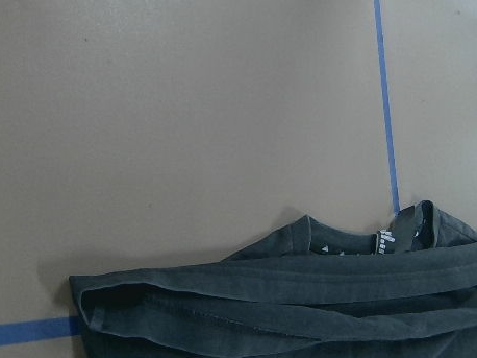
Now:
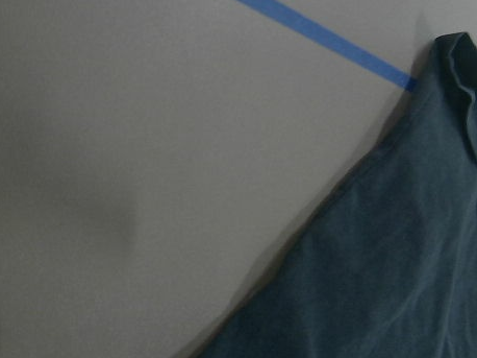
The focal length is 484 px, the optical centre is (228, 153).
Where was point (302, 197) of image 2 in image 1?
out of view
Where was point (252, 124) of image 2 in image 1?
out of view
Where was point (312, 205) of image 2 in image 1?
out of view
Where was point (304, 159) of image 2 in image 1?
out of view
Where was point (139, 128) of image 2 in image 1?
out of view
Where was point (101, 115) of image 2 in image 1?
out of view
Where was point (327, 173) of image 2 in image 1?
out of view
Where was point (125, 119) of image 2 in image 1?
out of view
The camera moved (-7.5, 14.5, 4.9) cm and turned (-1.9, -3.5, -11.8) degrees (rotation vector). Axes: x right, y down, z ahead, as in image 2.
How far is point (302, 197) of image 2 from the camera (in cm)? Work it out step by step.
Match in image 1: out of view, so can't triangulate
Depth by eye ≈ 24.4 cm
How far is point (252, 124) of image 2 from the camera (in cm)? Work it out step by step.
Match in image 1: out of view, so can't triangulate
Depth by eye ≈ 22.7 cm
